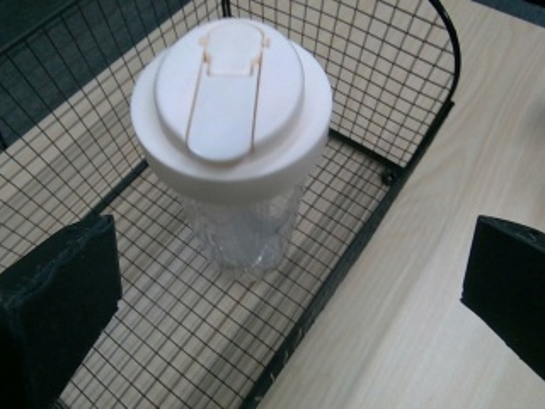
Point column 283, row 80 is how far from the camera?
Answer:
It's 0.145 meters away.
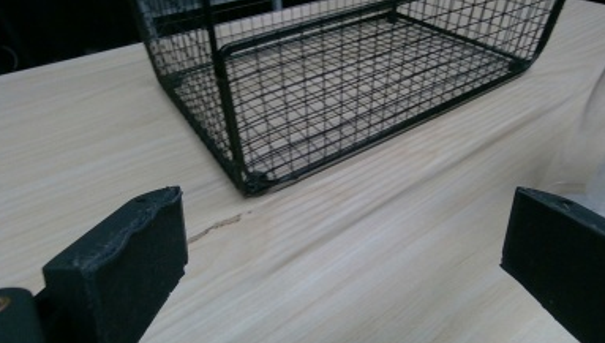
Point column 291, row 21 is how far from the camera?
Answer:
It's 0.477 meters away.
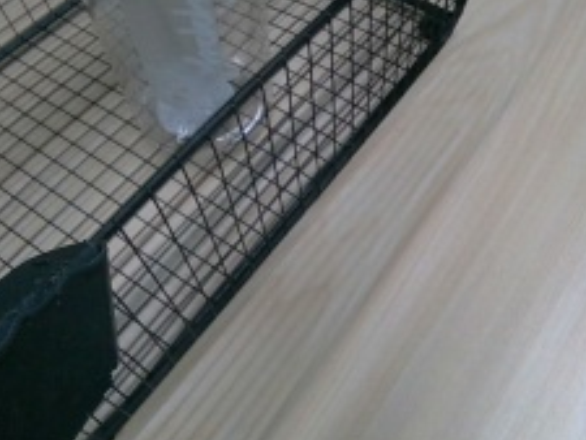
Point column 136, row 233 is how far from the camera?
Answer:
It's 0.280 meters away.
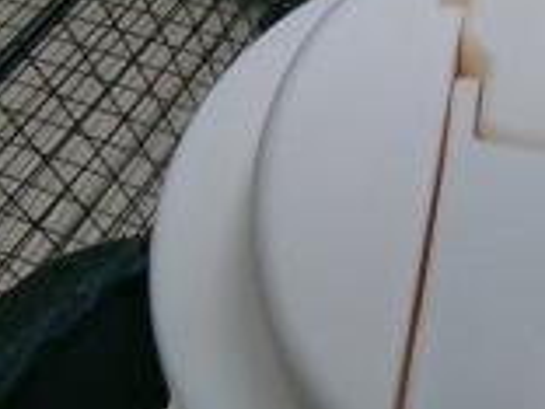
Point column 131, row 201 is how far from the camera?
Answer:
It's 0.298 meters away.
